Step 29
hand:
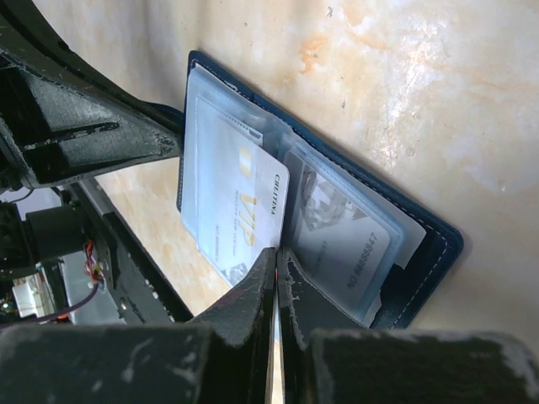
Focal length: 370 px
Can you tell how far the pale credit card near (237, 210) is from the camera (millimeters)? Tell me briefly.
It's about 169mm away.
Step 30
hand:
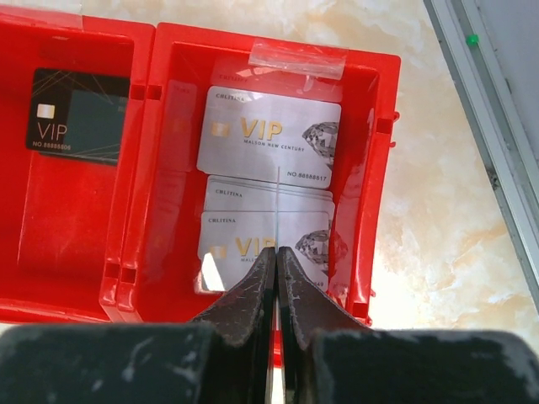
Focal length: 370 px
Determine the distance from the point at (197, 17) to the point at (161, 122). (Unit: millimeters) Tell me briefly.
Approximately 123mm.
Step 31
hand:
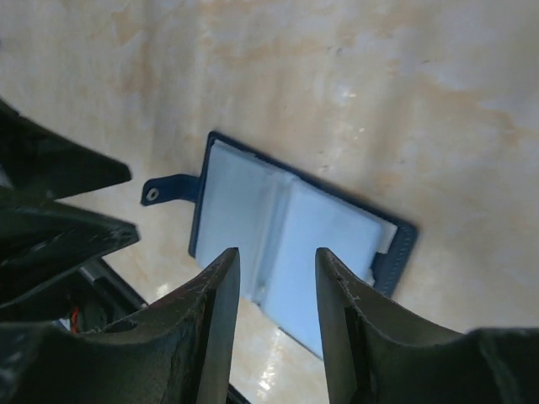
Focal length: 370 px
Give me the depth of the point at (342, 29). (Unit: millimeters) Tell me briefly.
Close to 188mm.
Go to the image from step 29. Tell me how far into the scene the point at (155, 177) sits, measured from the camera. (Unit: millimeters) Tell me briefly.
About 275mm.
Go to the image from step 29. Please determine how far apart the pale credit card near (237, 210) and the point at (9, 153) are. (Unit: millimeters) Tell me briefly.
About 123mm, straight-line.
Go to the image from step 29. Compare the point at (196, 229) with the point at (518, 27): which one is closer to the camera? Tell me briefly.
The point at (518, 27) is nearer the lens.
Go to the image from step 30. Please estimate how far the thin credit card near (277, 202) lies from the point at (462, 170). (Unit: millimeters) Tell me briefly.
129mm or so.
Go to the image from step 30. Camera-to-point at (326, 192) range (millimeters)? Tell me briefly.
It's about 233mm away.
